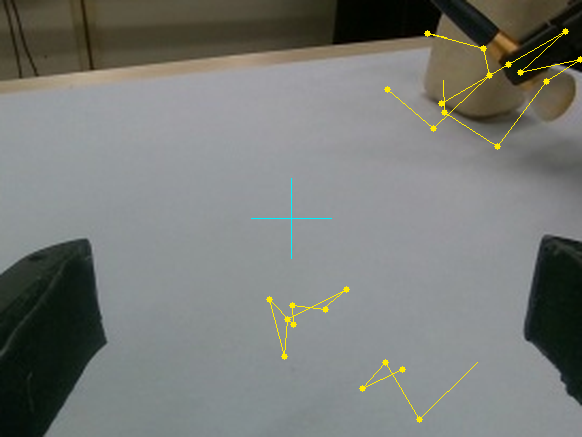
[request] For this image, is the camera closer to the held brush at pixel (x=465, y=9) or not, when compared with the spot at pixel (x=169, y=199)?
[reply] nope
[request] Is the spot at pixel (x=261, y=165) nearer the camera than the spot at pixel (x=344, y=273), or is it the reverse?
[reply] spot at pixel (x=344, y=273)
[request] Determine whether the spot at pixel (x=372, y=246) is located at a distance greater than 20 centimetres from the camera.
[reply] yep
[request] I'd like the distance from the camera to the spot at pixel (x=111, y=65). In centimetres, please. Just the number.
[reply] 144.8
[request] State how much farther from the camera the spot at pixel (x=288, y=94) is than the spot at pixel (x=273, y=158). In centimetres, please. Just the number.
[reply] 10.6
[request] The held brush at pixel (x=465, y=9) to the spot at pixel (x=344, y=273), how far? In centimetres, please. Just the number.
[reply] 22.4
